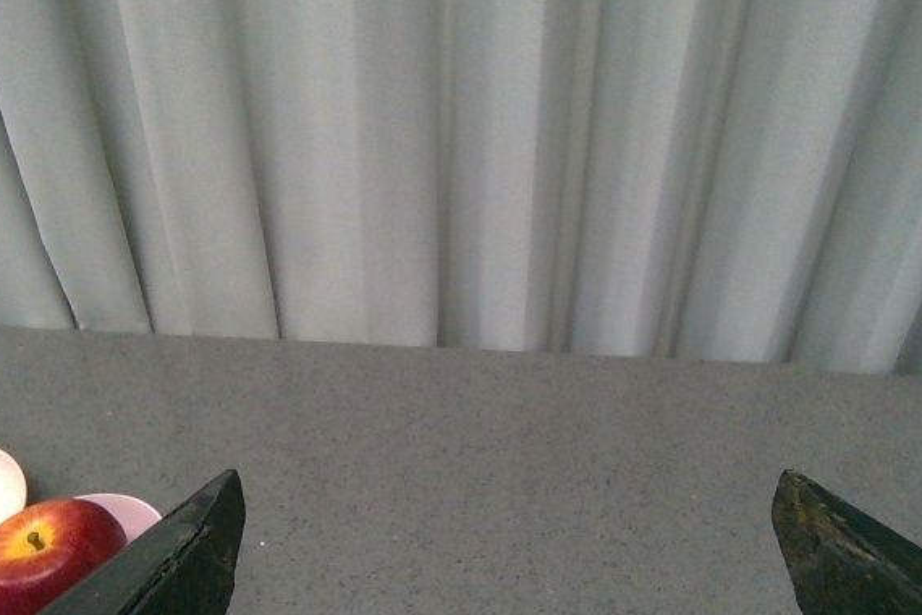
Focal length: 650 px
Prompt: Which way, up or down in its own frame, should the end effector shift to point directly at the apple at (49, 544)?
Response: down

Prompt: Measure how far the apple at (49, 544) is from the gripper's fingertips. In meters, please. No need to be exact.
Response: 0.35 meters

